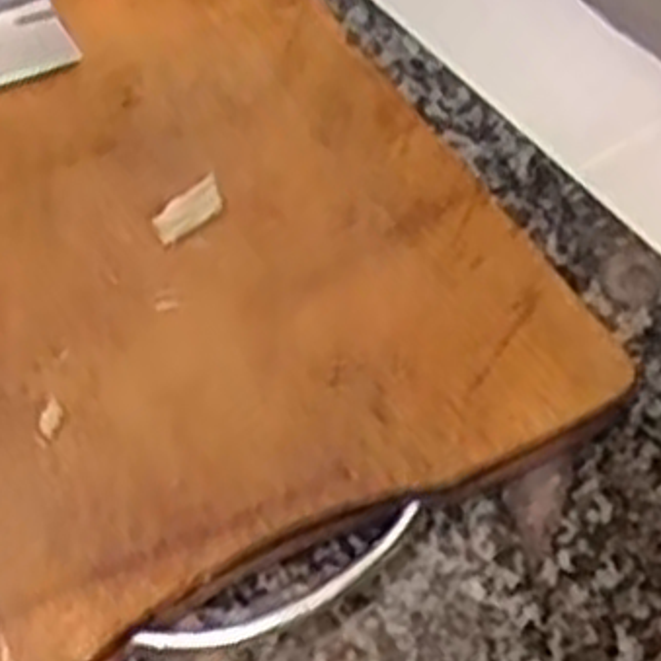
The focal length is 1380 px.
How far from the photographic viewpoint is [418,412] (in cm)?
47.4

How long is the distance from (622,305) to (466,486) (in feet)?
0.366

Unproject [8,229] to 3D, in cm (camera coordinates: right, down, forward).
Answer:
(-12.2, -3.9, 52.1)

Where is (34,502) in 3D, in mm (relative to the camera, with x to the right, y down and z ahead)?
(-98, 57, 451)

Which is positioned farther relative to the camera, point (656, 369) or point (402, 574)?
point (656, 369)

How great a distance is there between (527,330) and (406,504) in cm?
8.2

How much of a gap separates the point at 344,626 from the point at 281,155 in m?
0.192

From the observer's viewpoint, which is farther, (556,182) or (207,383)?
(556,182)

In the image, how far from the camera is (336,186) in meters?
0.539

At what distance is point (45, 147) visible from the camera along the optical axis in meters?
0.547

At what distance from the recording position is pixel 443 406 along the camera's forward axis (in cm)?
47.6

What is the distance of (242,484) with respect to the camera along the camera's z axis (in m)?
0.456

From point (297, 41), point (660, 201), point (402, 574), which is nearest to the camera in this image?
point (402, 574)

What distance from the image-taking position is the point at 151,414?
471mm

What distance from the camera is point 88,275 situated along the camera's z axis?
0.507 meters

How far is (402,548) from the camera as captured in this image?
0.463 metres

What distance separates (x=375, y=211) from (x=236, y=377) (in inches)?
3.72

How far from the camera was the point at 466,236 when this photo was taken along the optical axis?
527 mm

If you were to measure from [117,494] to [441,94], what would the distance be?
0.790 feet

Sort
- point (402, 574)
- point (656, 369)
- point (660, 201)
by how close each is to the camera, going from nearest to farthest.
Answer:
point (402, 574) → point (656, 369) → point (660, 201)

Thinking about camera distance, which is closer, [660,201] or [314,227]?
[314,227]

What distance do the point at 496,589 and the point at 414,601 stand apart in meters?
0.028

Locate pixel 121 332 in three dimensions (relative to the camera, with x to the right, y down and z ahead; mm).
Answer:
(-75, 1, 492)
